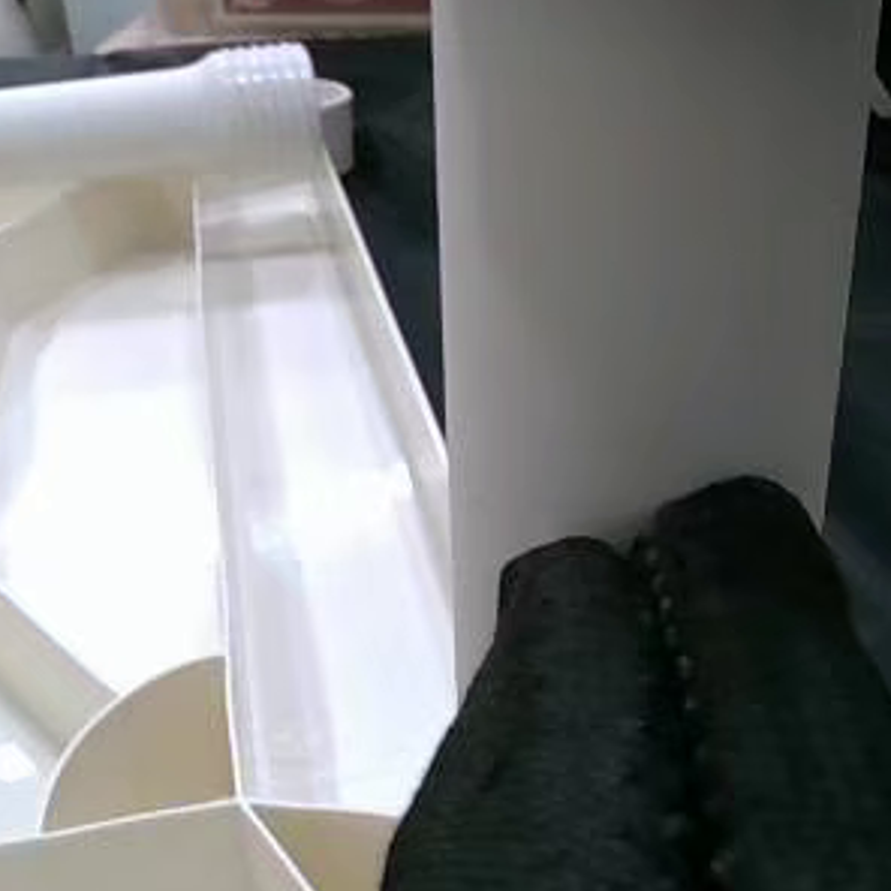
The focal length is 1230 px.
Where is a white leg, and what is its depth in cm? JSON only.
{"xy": [651, 88], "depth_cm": 8.5}
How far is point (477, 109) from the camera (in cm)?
9.1
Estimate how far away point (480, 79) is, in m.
0.090
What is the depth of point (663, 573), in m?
0.083
